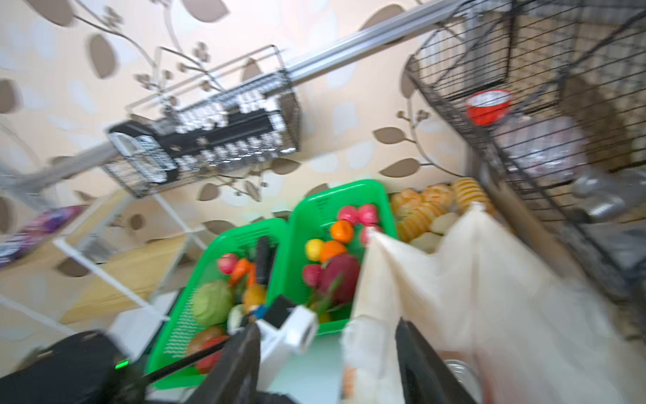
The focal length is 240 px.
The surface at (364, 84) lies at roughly 20.9 in from the camera.
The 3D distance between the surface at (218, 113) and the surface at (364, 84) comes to 12.4 in.
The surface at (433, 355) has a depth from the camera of 2.9 in.
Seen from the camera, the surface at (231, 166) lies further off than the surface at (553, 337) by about 11.7 in.
